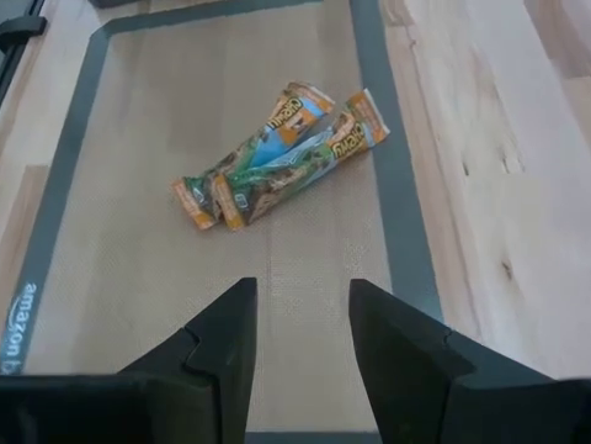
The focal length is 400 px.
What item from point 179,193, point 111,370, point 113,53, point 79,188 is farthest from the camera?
point 113,53

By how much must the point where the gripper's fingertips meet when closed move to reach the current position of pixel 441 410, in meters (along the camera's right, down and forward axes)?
(0.020, 0.009, -0.047)

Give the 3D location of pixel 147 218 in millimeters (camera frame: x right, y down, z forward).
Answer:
(-114, -2, 300)

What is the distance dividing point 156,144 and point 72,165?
3.08 inches

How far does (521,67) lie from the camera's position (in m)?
0.327

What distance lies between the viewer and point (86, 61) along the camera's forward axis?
400mm

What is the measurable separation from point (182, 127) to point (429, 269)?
228mm

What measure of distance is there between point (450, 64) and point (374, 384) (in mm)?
318

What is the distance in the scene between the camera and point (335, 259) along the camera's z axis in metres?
0.268

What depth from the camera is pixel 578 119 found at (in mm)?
299

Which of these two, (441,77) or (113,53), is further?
(113,53)

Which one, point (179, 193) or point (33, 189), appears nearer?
point (179, 193)

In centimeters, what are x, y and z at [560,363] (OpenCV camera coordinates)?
(14.5, 7.7, 22.8)

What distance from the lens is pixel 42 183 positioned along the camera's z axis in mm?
329

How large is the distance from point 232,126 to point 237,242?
109 millimetres

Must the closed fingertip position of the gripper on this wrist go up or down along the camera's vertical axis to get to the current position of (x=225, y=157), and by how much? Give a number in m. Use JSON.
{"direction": "up", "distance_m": 0.068}

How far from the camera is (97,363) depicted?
0.251 m

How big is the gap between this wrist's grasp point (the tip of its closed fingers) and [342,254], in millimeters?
163

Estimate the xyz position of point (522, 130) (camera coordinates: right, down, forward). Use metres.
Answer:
(0.163, -0.066, 0.300)

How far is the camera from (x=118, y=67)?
389mm

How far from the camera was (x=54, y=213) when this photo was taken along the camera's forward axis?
0.312m

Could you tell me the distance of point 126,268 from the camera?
0.924 feet

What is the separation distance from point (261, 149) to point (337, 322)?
0.424 ft

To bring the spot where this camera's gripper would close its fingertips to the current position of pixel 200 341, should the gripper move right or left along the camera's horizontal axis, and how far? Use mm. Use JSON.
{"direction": "left", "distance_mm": 19}

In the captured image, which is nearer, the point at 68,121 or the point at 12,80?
the point at 68,121

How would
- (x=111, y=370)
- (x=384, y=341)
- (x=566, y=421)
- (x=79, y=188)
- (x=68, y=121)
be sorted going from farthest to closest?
(x=68, y=121) > (x=79, y=188) > (x=111, y=370) > (x=384, y=341) > (x=566, y=421)

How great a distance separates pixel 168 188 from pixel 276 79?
0.448 feet
